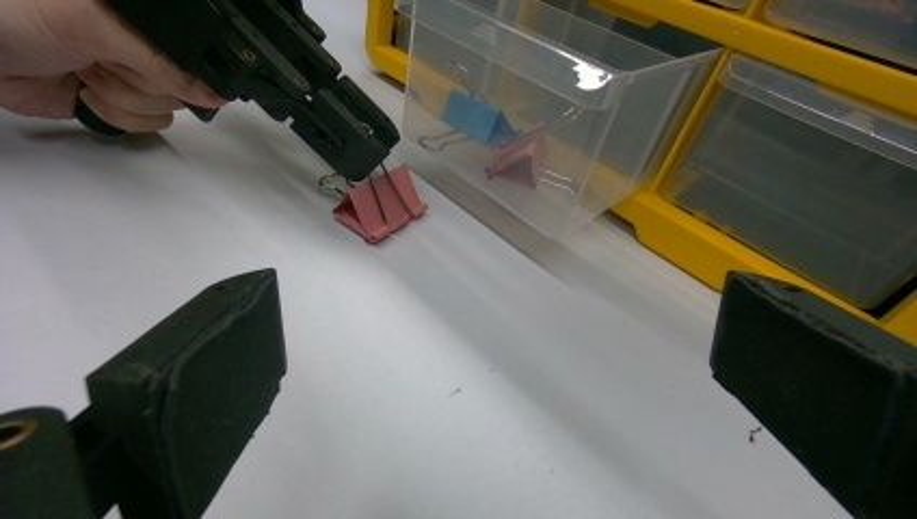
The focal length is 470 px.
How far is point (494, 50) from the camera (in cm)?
18.9
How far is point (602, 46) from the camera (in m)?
0.236
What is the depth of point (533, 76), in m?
0.179
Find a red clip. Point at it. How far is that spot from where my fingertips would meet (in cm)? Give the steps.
Where the fingertips would meet: pixel (494, 295), depth ≈ 11.2 cm
Red clip: pixel (379, 204), depth ≈ 22.8 cm
Forward = object depth − fingertip depth = 22.8 − 11.2 = 11.6 cm
Right of the fingertips ≈ -4.6 cm
Down from the fingertips ≈ -3.6 cm
Straight-line distance = √(forward² + right² + down²) = √(11.6² + (-4.6)² + (-3.6)²) = 13.0 cm
